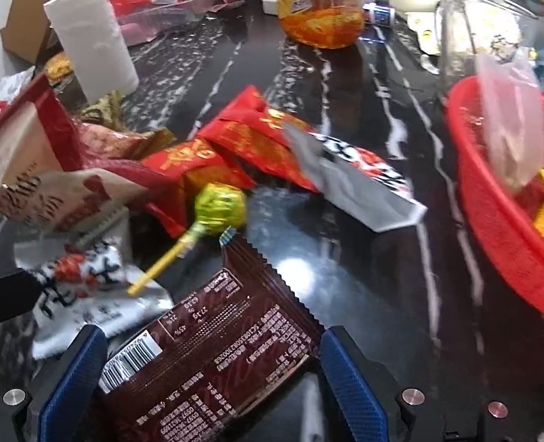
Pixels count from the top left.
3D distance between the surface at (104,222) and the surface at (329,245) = 11 centimeters
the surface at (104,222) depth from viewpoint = 14 centimeters
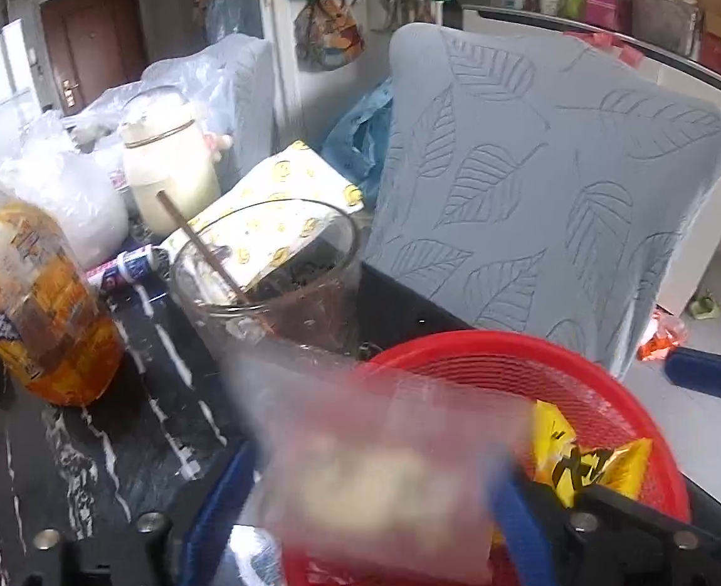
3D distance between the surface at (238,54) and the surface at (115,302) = 31 centimeters
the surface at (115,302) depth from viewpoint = 32 centimeters
